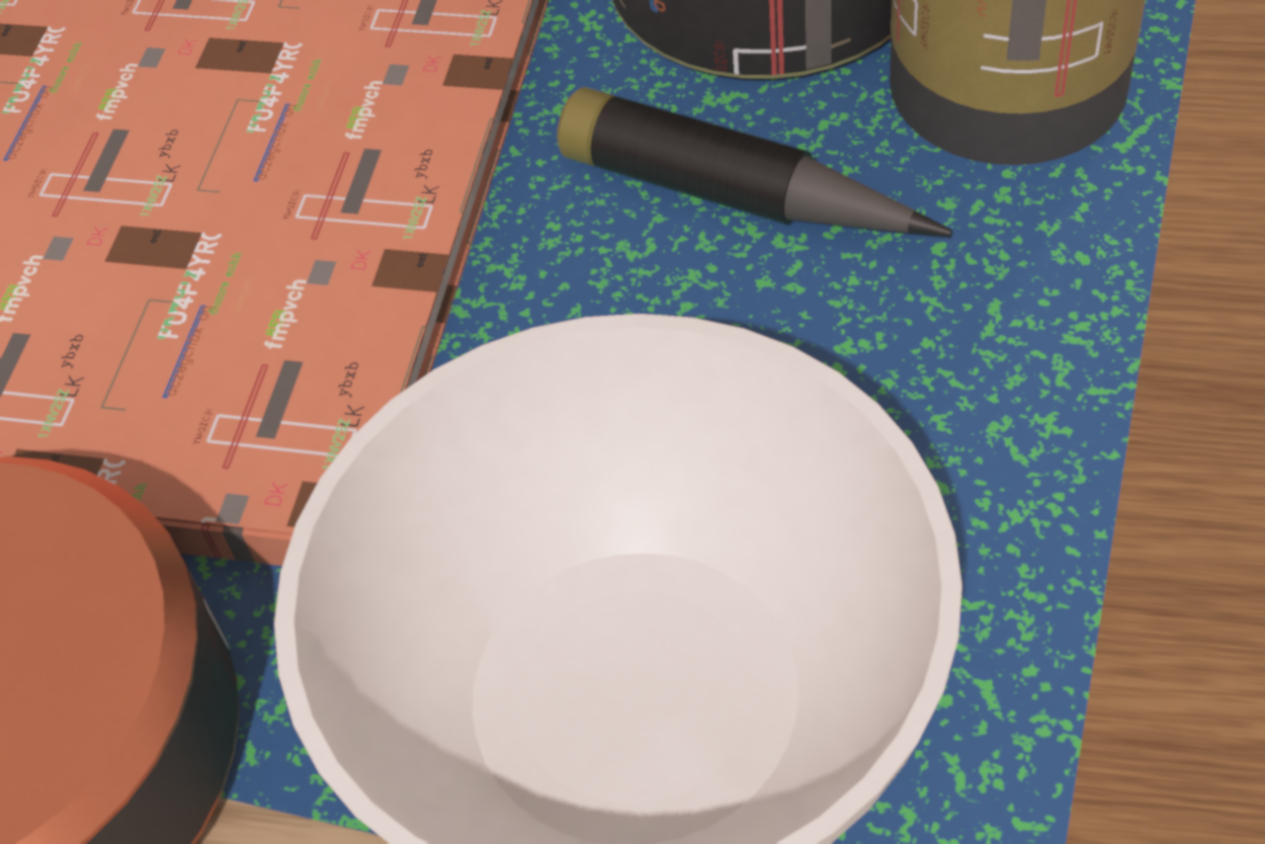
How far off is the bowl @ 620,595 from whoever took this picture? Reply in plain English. The camera is 0.326 m from the bowl @ 620,595.
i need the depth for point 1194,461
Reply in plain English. The camera is 1.106 m from point 1194,461.
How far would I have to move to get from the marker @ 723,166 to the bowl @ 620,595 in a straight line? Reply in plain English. Looks like 0.097 m.
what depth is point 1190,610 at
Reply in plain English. 1.047 m from the camera.
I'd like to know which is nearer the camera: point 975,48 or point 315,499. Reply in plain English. The closer one is point 315,499.
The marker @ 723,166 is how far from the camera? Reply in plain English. Roughly 0.372 m.
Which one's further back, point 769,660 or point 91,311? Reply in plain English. My answer is point 91,311.
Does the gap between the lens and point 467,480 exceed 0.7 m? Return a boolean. false
